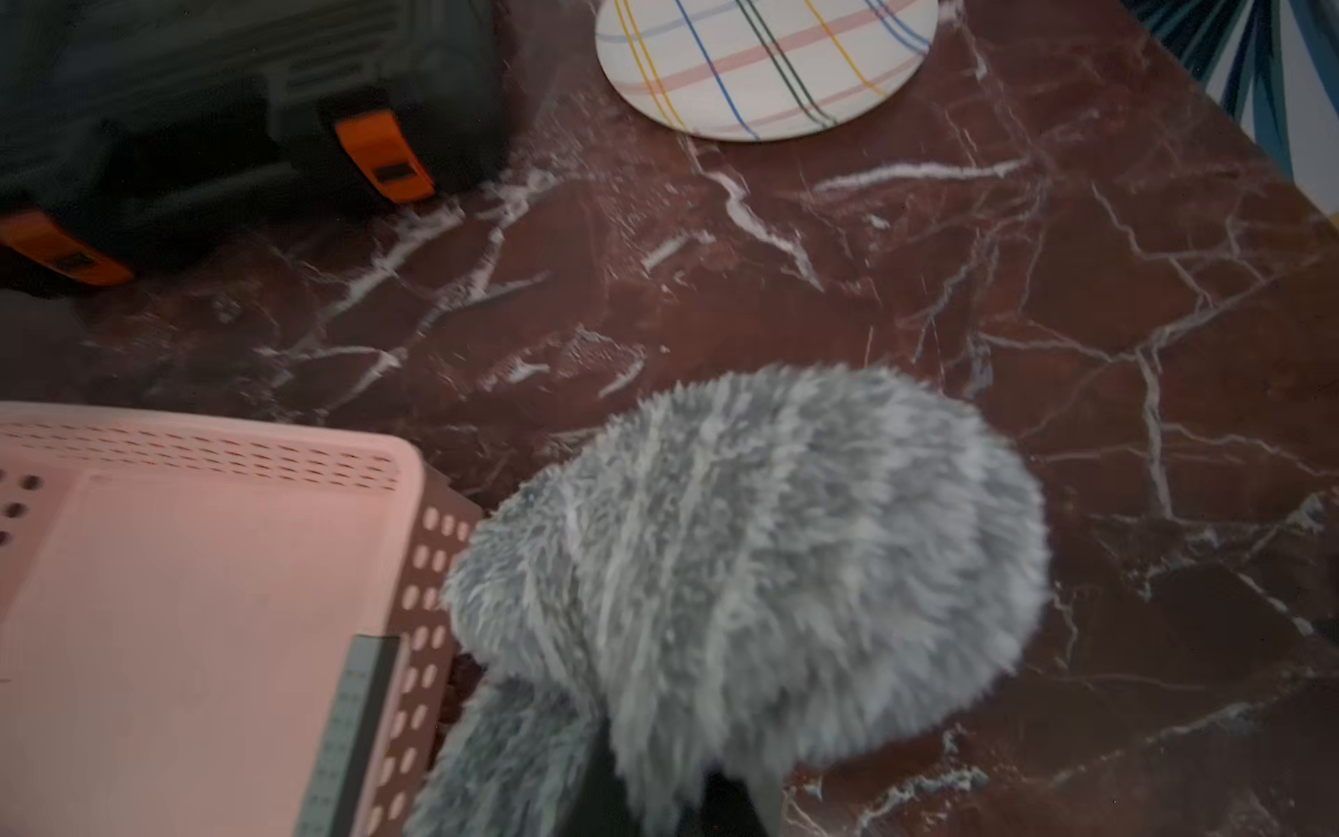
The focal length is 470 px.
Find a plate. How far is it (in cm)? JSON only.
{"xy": [750, 71], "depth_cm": 34.9}
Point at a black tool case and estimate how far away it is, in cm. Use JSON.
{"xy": [174, 109], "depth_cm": 30.0}
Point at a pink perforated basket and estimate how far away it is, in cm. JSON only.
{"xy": [216, 550], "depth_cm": 26.4}
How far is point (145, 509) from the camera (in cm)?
27.9
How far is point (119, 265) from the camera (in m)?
0.327
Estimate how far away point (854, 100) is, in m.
0.323
